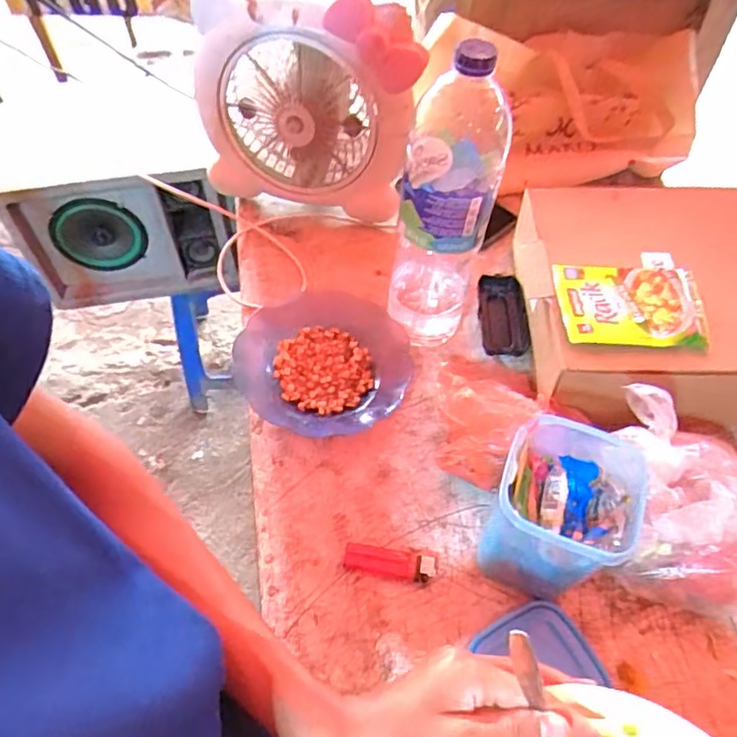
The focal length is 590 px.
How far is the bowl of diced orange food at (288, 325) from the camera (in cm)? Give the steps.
Edges: (232, 364), (414, 364)
Actual size ≈ 19.5 cm
Size in pixels = 414 - 232 = 182 px
Depth = focal length · actual size / size in pixels = 590 · 19.5 / 182 = 63.2 cm
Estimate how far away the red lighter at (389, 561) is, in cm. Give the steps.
Edges: (343, 557), (435, 570)
Actual size ≈ 8.4 cm
Size in pixels = √((435 - 343)² + (570 - 557)²) = 93 px
Depth = focal length · actual size / size in pixels = 590 · 8.4 / 93 = 53.3 cm
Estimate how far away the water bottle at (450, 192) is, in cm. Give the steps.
Edges: (488, 41), (413, 344)
Actual size ≈ 30.1 cm
Size in pixels = √((488 - 413)² + (344 - 41)²) = 312 px
Depth = focal length · actual size / size in pixels = 590 · 30.1 / 312 = 56.9 cm
